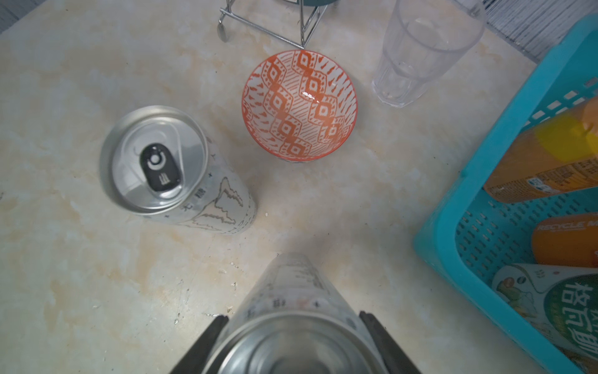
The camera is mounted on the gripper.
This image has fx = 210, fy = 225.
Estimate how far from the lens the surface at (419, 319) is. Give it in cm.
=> Depth: 22.6 centimeters.
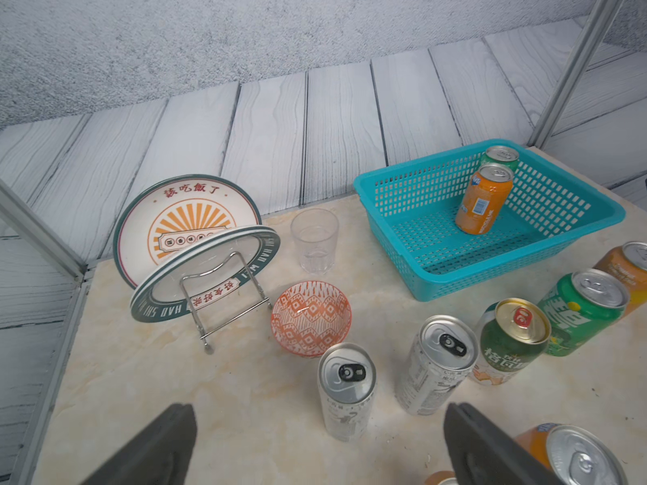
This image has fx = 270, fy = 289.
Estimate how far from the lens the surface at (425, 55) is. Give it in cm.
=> Depth: 54.5 centimeters.
